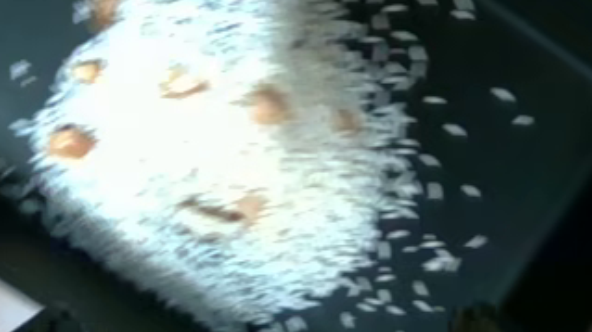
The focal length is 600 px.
Query: How far does the camera sit from the surface at x=412, y=217?
Result: 24.4 cm, roughly.
Query: Tell me how far into the scene the surface at x=533, y=2 sits, measured from the camera.
Result: Close to 22.5 cm.
Query: How far from the camera would you say the surface at x=292, y=47 is?
Result: Looks like 22.9 cm.
Query: Camera distance of the surface at x=67, y=43?
Result: 22.3 cm or so.
Query: what depth is the surface at x=6, y=108 at
Result: 22.5 cm from the camera.
Query: What's the camera depth reading for the surface at x=56, y=76?
Result: The surface at x=56, y=76 sits about 22.5 cm away.
Query: What's the camera's distance to the surface at x=375, y=140?
Result: Estimated at 23.8 cm.
